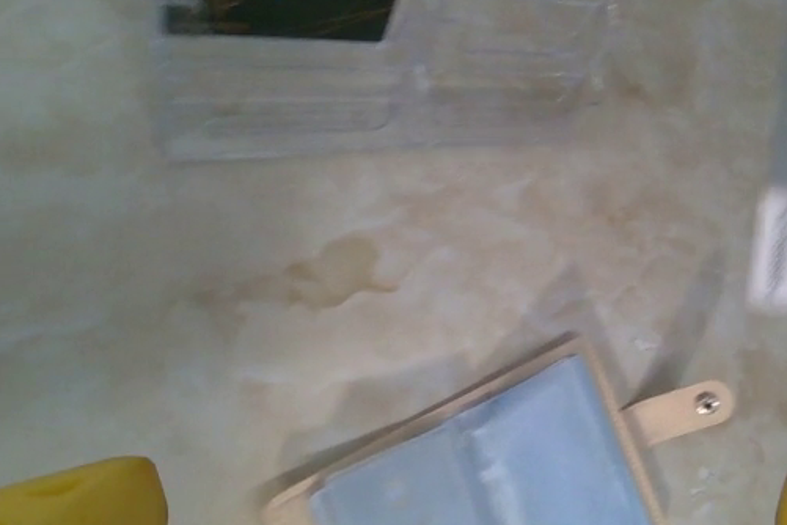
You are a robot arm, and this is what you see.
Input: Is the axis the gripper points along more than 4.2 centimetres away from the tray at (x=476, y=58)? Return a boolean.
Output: False
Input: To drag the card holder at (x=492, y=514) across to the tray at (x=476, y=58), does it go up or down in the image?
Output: up
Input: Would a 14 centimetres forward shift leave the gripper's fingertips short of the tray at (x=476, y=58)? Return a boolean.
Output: True
